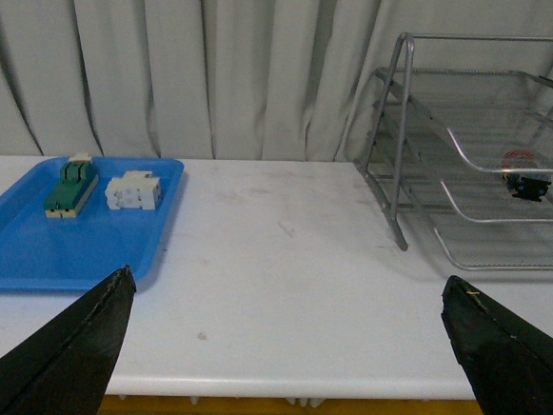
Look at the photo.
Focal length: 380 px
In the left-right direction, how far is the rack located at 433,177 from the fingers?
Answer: 8.8 in to the right, approximately.
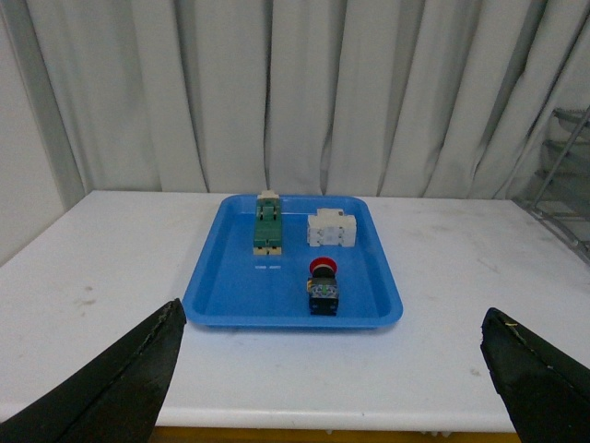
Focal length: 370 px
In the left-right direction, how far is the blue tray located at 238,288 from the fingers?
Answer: 3.4 in to the left, approximately.
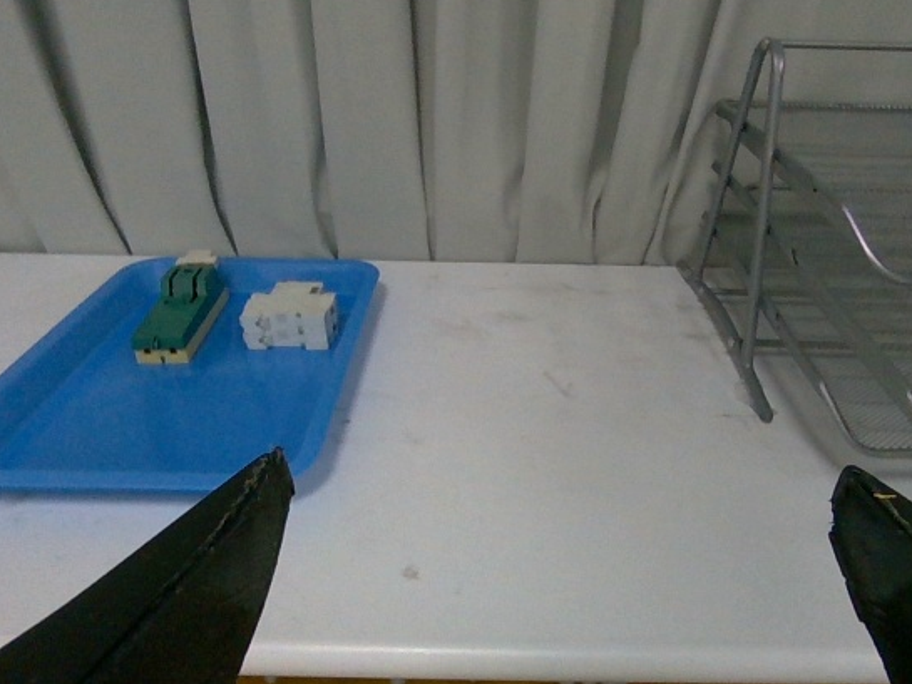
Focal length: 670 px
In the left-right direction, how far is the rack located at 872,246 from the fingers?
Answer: 8.8 in to the right, approximately.
